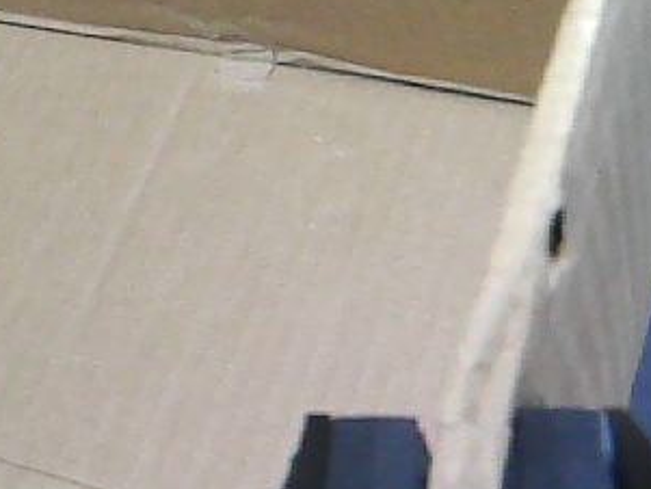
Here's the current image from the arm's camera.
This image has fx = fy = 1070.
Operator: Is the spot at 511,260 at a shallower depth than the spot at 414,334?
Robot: yes
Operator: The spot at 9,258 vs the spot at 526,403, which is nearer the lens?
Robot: the spot at 526,403
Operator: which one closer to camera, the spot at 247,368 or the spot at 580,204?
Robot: the spot at 580,204
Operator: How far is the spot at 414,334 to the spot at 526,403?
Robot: 21.4 cm
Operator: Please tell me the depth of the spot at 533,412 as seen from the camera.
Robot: 10.2 cm
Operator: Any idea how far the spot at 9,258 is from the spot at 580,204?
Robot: 28.8 cm
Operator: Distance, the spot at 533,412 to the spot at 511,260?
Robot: 1.5 cm
